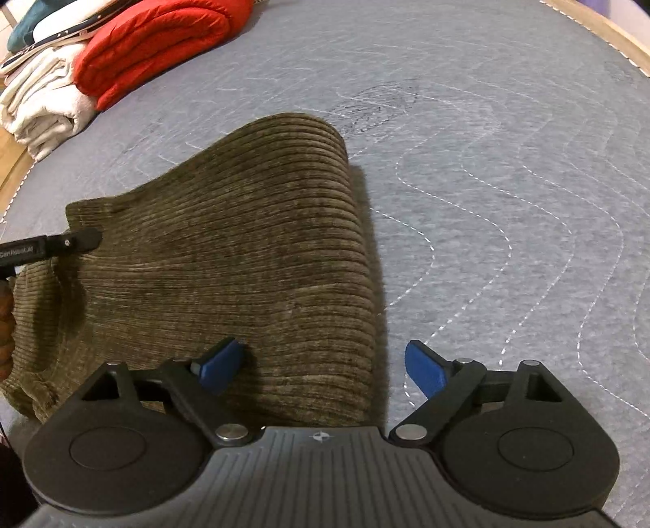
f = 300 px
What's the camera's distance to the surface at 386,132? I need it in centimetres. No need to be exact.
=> Roughly 25 centimetres.
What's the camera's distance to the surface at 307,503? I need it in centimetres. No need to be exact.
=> Roughly 4 centimetres.
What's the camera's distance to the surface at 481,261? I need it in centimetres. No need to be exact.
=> Roughly 17 centimetres.
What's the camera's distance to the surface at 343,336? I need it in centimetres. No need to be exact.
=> Roughly 13 centimetres.
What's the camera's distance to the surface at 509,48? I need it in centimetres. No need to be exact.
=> Roughly 31 centimetres.
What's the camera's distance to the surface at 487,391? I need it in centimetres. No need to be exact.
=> Roughly 8 centimetres.
